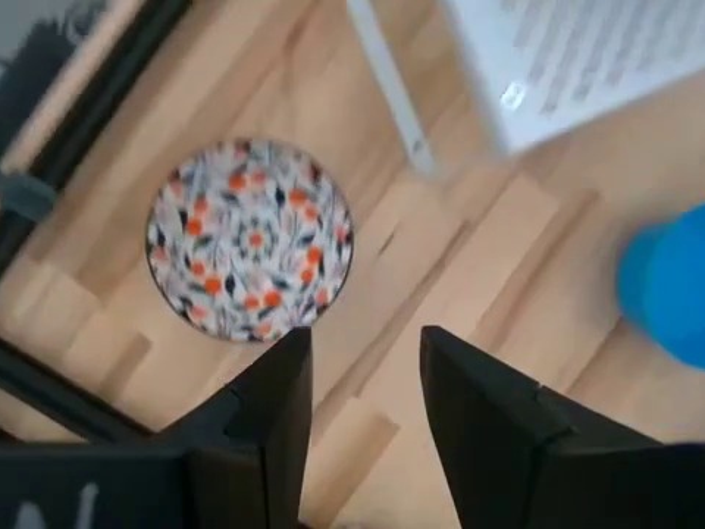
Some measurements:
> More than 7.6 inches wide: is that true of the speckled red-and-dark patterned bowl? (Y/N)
N
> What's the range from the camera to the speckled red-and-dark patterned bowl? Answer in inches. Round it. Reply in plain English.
The speckled red-and-dark patterned bowl lies at roughly 13 inches from the camera.
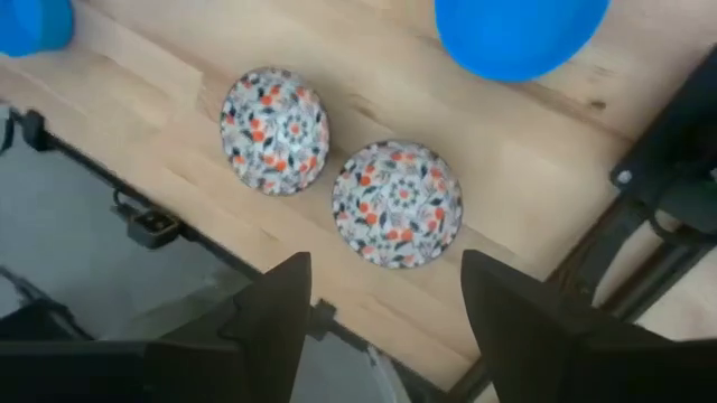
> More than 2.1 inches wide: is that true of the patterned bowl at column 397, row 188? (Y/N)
Y
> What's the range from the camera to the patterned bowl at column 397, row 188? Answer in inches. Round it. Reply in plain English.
The patterned bowl at column 397, row 188 lies at roughly 12 inches from the camera.
